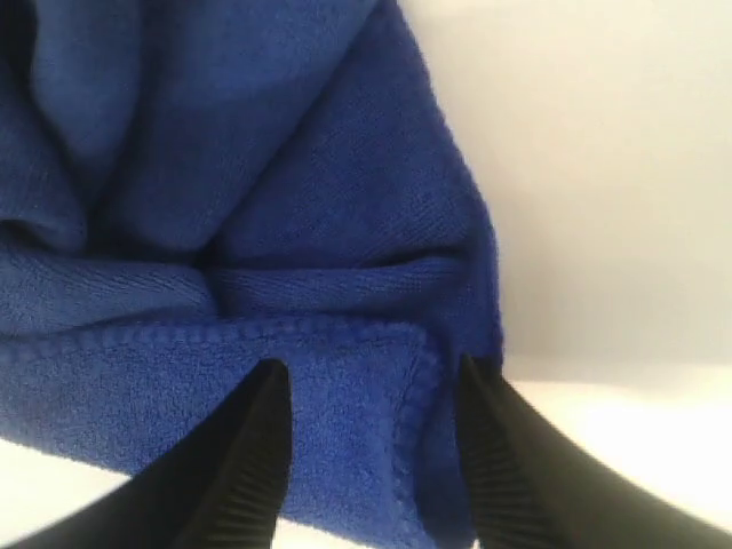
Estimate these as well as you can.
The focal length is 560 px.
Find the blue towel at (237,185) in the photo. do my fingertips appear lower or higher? Lower.
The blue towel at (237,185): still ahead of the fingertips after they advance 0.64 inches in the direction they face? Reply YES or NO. YES.
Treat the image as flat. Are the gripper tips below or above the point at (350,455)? Above.
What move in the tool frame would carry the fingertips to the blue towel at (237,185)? 1.3 inches to the left, 1.4 inches up, 1.6 inches forward.
